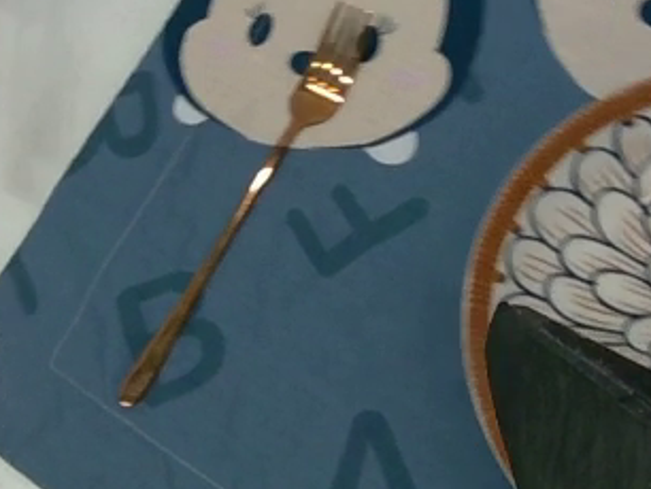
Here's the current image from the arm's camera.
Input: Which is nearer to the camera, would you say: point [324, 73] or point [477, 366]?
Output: Point [477, 366].
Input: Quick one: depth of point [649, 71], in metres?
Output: Approx. 0.371 m.
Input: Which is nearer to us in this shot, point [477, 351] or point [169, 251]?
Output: Point [477, 351].
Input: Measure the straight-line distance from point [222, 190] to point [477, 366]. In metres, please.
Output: Approx. 0.147 m.
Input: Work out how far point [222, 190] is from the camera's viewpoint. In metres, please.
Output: Approx. 0.395 m.
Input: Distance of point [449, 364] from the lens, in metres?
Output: Approx. 0.352 m.
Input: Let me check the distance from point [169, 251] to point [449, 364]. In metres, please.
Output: Approx. 0.138 m.
